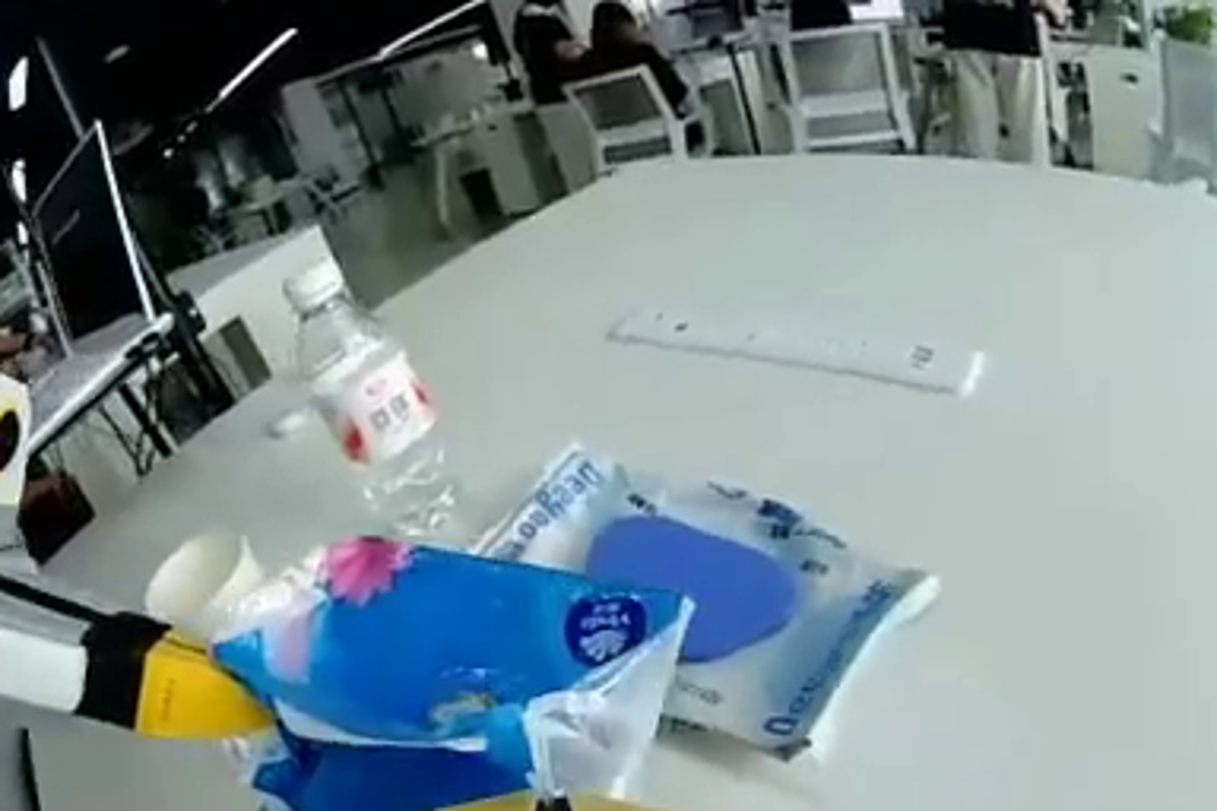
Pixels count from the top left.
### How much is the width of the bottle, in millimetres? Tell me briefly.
My estimate is 53 millimeters.

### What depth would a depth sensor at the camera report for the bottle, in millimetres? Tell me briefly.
347 millimeters, roughly.

